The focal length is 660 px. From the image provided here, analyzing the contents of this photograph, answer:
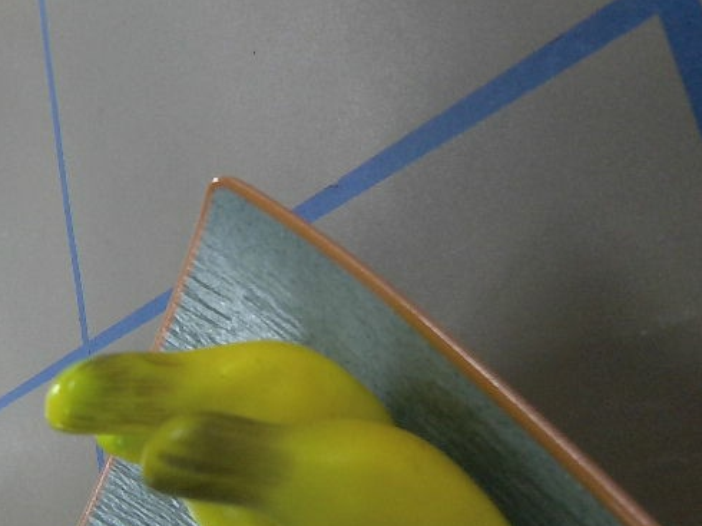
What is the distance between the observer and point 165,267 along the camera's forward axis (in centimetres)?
36.9

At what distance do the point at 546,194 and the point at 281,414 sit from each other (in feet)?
0.334

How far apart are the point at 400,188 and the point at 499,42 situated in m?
0.058

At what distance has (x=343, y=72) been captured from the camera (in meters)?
0.262

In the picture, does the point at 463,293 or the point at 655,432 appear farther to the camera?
the point at 463,293

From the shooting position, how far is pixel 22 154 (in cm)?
54.8

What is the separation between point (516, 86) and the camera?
0.674ft

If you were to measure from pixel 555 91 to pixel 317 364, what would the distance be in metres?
0.105

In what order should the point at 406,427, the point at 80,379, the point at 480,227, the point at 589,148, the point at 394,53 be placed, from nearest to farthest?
1. the point at 80,379
2. the point at 406,427
3. the point at 589,148
4. the point at 480,227
5. the point at 394,53

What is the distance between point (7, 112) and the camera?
576 mm

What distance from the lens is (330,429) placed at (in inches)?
5.32

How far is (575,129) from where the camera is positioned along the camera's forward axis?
19.1 cm

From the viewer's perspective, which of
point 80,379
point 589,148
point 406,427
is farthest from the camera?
point 589,148

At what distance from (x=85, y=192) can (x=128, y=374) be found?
34.3 cm

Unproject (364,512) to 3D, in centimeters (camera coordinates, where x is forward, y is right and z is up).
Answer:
(12.4, 0.3, -4.7)

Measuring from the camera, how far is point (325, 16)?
0.270 m

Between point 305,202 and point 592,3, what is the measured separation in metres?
0.133

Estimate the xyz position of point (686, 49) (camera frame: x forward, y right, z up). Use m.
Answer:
(0.170, 0.084, 0.053)

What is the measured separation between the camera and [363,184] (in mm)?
254

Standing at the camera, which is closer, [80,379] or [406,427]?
[80,379]

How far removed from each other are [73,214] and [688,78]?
409mm

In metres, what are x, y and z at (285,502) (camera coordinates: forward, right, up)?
(0.126, -0.013, -0.046)

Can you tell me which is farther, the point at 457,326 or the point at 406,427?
the point at 457,326
